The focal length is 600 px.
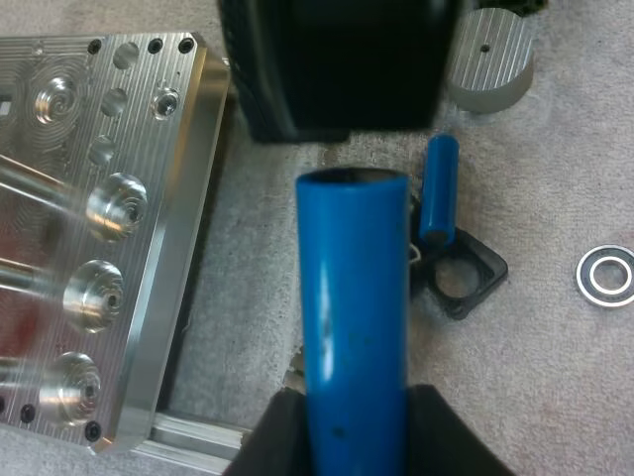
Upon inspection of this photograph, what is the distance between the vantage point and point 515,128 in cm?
32.9

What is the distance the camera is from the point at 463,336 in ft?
1.03

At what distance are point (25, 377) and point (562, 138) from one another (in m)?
0.32

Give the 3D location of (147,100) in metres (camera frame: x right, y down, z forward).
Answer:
(-0.107, -0.088, 0.357)

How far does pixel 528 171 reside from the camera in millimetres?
320

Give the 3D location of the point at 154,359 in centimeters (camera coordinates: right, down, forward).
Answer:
(-9.9, 6.2, 34.2)

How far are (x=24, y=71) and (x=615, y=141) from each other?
35.8 cm

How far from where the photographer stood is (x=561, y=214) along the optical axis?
31.0 centimetres

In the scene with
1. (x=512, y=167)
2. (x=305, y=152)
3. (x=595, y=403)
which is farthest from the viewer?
(x=305, y=152)

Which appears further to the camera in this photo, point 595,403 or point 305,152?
point 305,152

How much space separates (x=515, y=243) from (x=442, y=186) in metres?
0.05

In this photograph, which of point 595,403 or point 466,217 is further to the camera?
point 466,217

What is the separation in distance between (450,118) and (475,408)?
159 mm

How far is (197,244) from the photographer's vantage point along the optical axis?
38.9 centimetres

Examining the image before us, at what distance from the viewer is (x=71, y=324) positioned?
0.34 m

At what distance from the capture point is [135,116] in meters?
0.36

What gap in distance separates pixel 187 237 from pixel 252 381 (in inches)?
3.66

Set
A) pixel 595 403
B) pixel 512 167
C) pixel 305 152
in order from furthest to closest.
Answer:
pixel 305 152 > pixel 512 167 > pixel 595 403

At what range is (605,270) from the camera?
29.8 centimetres

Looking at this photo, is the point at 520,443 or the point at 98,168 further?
the point at 98,168

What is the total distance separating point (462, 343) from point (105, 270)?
200 mm

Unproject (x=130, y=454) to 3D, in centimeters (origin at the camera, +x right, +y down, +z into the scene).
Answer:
(-12.2, 12.5, 37.3)

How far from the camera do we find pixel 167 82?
14.02 inches
